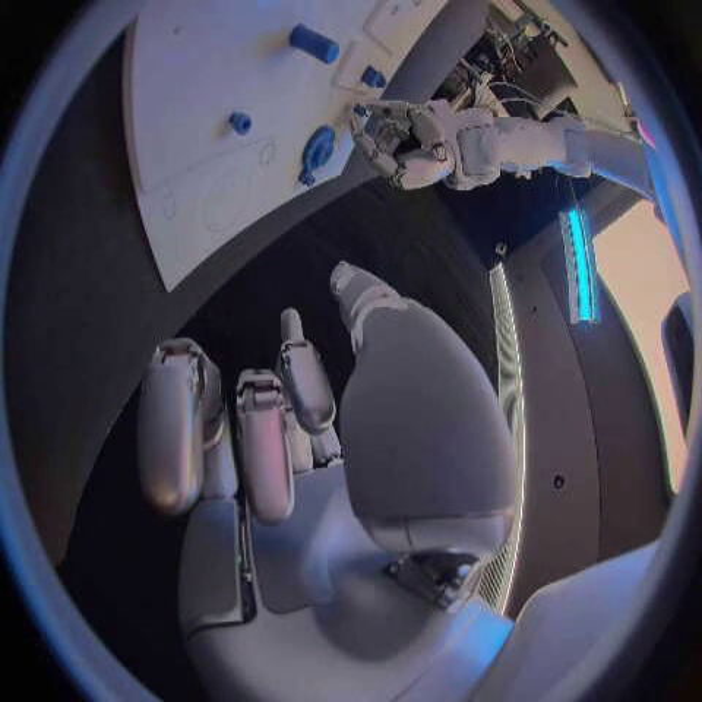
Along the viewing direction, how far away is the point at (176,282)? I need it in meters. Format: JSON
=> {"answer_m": 0.167}
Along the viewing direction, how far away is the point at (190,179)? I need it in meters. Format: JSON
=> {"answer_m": 0.108}
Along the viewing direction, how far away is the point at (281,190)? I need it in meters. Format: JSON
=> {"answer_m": 0.245}
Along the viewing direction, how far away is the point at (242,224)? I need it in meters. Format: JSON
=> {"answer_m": 0.221}
